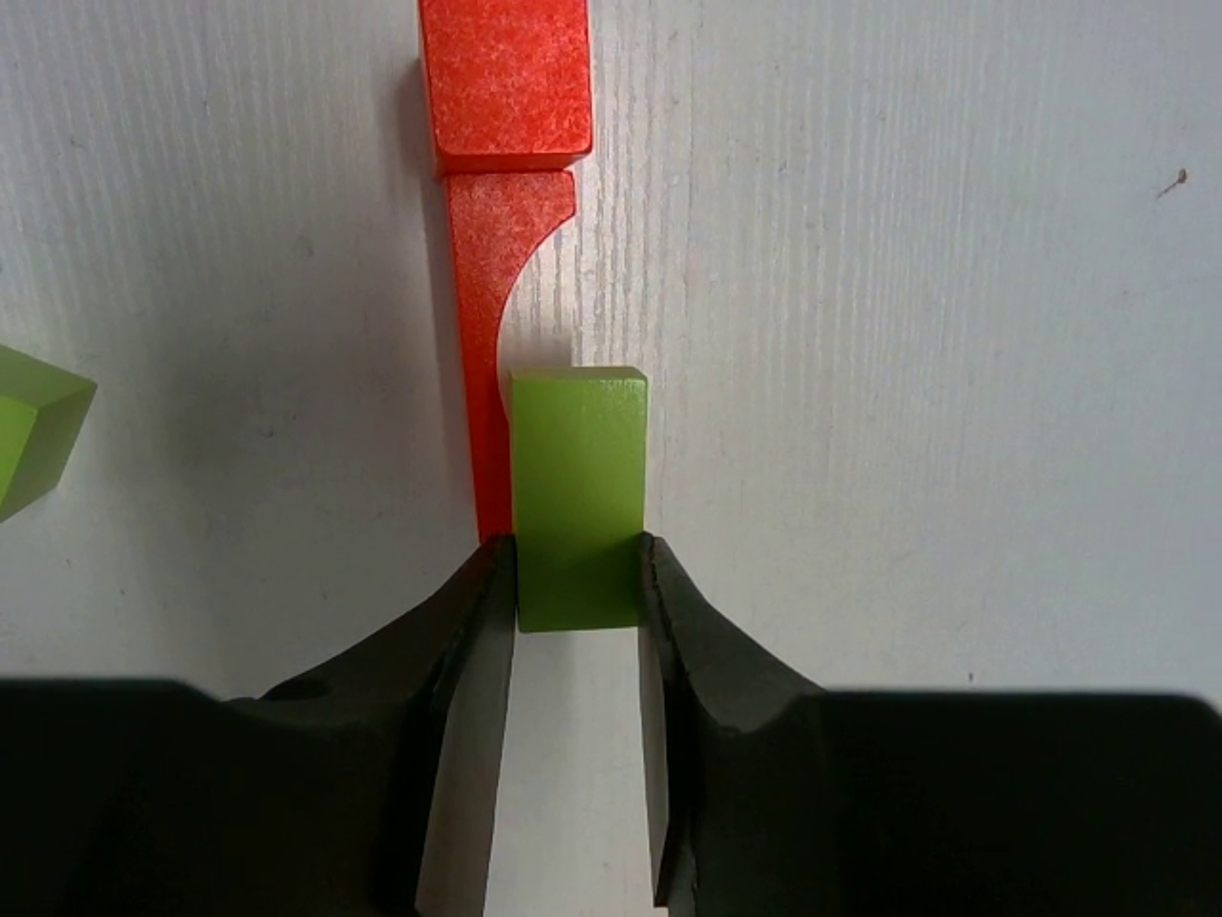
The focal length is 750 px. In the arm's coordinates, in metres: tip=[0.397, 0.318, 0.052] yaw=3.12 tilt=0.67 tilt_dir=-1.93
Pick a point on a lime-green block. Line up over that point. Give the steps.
Lime-green block: at (579, 419)
Where the gripper would land: (579, 553)
Gap right in the image ≈ -0.002 m
Gap up in the image ≈ 0.028 m
Image right, in the arm's axes = (cos(yaw), sin(yaw)) = (cos(3.12), sin(3.12)) = (-1.000, 0.022)
Image up, in the arm's axes = (-sin(yaw), cos(yaw)) = (-0.022, -1.000)
Move = gap right × image right + gap up × image up = -0.002 × (-1.000, 0.022) + 0.028 × (-0.022, -1.000) = (0.001, -0.028) m
New position = tip + move = (0.397, 0.318) + (0.001, -0.028) = (0.398, 0.290) m
Distance to move = √(0.001² + (-0.028)²) = 0.028 m
Lined up before moving (within 0.02 m)? 0.028 ≥ 0.02, so no
